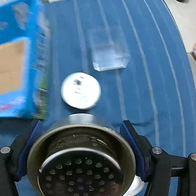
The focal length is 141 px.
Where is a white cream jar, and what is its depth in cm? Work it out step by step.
Position in the image: (81, 93)
Opposite edges: (61, 84), (99, 97)
Apparent size = √((99 − 61)² + (97 − 84)²) = 40 px
Actual size ≈ 7.4 cm
Distance = focal length × actual size ÷ apparent size = 141 × 7.4 ÷ 40 = 26.1 cm
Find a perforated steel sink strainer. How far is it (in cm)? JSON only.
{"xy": [81, 170], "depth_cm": 6.4}
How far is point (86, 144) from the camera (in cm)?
6.9
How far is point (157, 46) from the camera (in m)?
0.288
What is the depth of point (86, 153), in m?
0.064
